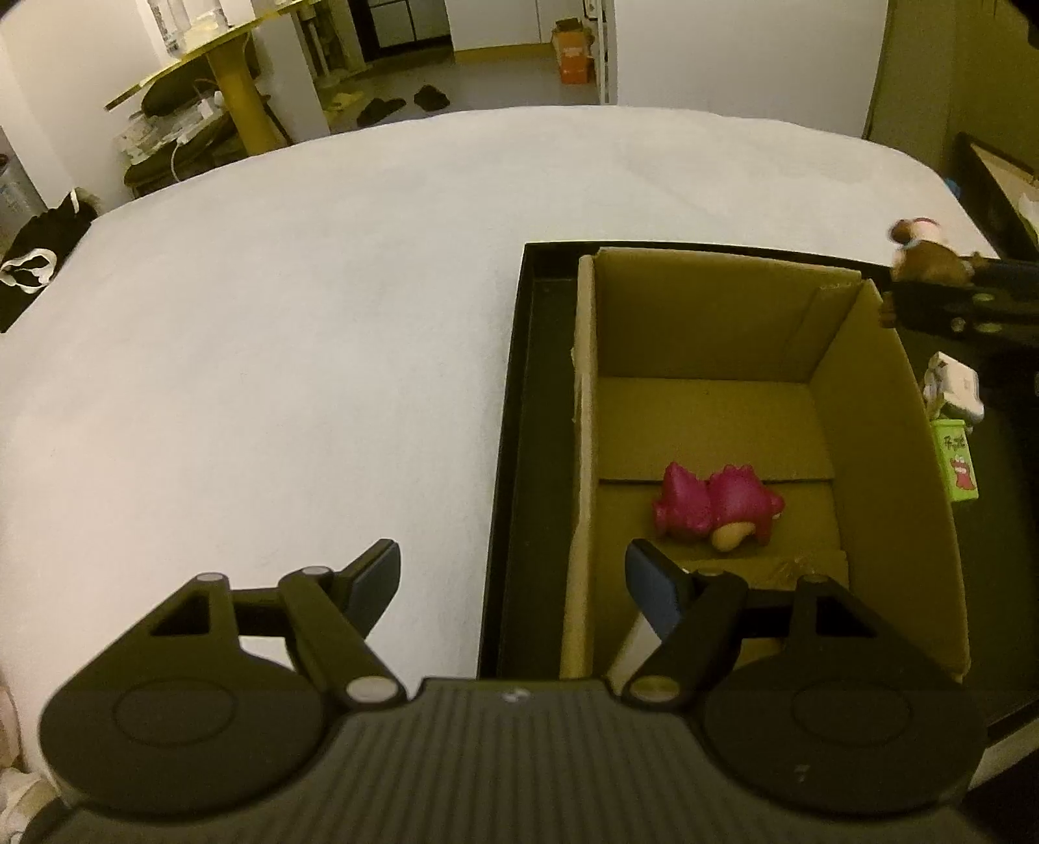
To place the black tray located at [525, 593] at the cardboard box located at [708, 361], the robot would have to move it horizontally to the right in the image.
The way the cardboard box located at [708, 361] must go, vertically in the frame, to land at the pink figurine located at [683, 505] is down.
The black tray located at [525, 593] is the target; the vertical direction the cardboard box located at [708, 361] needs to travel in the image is down.
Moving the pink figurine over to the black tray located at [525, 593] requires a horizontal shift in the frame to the left.
